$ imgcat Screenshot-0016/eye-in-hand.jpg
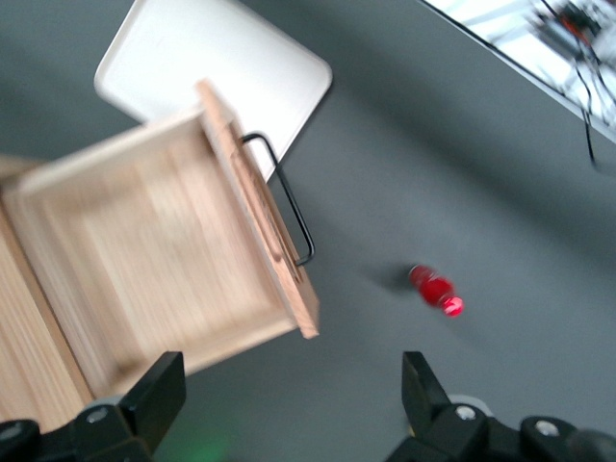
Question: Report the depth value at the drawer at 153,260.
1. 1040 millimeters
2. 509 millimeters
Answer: 2.

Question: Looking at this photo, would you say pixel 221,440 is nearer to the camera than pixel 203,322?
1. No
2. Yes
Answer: 1.

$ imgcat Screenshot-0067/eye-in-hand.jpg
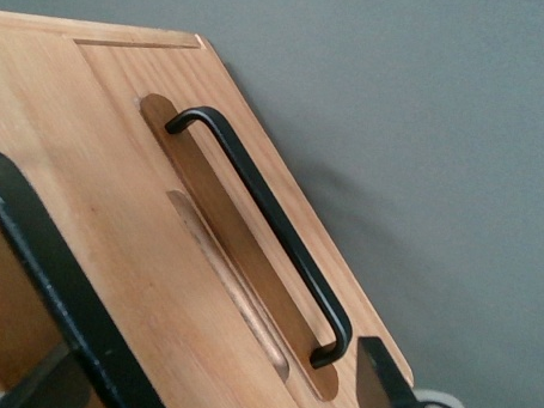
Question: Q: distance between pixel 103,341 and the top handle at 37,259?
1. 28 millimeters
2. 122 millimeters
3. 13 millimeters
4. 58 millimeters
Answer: 1.

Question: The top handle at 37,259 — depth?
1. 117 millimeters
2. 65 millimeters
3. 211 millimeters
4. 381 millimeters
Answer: 1.

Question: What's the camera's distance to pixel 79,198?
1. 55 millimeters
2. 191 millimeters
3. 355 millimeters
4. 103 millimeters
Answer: 2.

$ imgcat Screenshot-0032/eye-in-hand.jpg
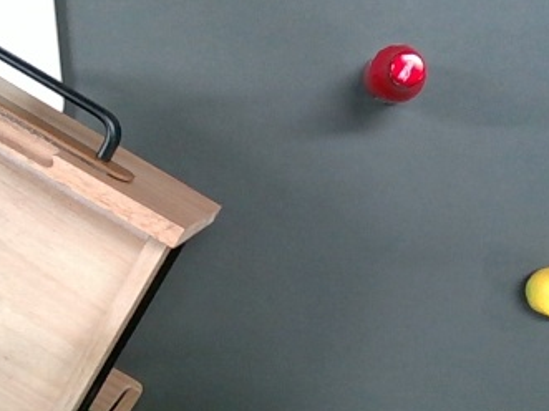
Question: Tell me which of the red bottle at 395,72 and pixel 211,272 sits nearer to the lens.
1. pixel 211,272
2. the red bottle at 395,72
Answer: 2.

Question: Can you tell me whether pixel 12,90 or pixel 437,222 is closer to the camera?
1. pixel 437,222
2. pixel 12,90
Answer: 2.

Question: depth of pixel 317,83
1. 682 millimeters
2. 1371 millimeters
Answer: 1.

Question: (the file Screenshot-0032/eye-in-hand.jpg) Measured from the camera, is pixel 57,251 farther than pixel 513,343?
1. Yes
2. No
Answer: 2.

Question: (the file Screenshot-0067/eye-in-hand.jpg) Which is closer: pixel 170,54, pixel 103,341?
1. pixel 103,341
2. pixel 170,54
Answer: 1.

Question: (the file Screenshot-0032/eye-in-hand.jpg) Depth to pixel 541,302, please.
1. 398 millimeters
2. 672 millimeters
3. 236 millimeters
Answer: 2.

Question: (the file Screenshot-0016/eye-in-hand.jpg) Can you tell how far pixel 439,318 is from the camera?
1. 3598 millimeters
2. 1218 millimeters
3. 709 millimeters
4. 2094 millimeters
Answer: 3.

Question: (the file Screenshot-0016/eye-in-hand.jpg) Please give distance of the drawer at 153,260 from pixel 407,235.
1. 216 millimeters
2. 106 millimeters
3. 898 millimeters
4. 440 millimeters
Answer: 4.

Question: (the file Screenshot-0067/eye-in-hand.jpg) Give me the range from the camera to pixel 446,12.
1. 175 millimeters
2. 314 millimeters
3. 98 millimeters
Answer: 2.

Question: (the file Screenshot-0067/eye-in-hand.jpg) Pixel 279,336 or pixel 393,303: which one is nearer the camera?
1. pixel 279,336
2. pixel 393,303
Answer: 1.

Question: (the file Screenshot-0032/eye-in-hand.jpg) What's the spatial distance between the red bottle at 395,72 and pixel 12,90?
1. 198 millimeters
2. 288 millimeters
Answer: 2.

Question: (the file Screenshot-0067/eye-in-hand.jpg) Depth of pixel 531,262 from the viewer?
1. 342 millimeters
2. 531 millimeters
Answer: 1.

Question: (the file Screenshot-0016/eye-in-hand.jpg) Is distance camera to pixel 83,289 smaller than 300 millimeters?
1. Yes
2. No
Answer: 2.

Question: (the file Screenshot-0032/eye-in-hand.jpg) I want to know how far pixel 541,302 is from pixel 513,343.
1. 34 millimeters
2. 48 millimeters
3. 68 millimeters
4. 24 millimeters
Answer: 3.

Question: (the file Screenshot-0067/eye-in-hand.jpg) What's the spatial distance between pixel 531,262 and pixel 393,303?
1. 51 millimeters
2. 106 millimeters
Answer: 2.

